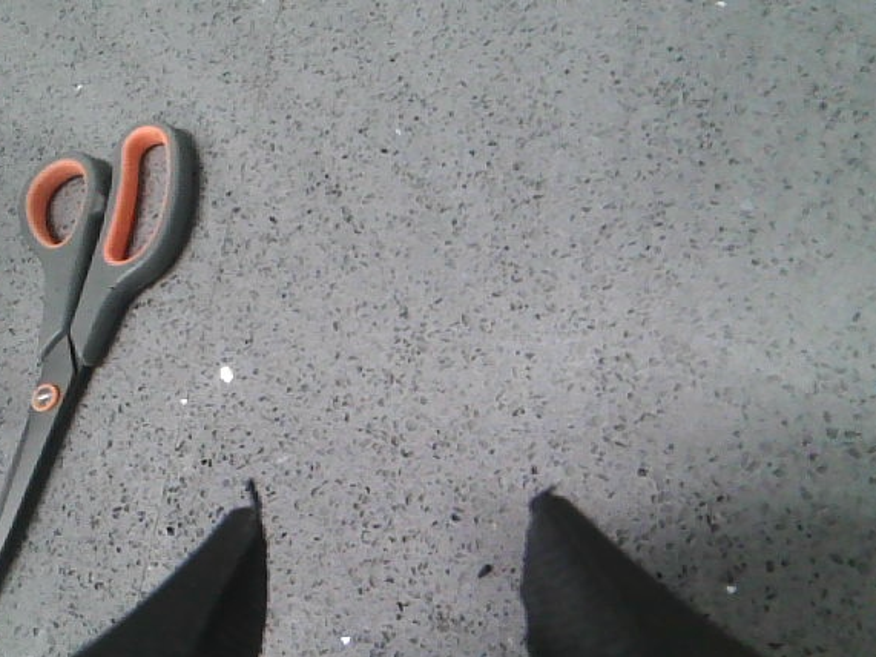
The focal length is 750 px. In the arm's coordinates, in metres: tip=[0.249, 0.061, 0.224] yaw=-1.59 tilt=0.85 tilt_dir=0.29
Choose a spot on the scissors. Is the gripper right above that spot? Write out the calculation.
Scissors: pixel (82, 323)
Spot straight below the gripper: (532, 620)
Gap right in the image ~ -0.154 m
Gap up in the image ~ 0.113 m
Image right, in the arm's axes = (cos(yaw), sin(yaw)) = (cos(-1.59), sin(-1.59)) = (-0.019, -1.000)
Image up, in the arm's axes = (-sin(yaw), cos(yaw)) = (1.000, -0.019)
Move = gap right * image right + gap up * image up = -0.154 * (-0.019, -1.000) + 0.113 * (1.000, -0.019) = (0.116, 0.152) m
Goal = tip + move = (0.249, 0.061) + (0.116, 0.152) = (0.365, 0.213) m
Length of the move = sqrt(0.116**2 + 0.152**2) = 0.191 m
Lined up (within 0.02 m)? 0.191 >= 0.02, so no
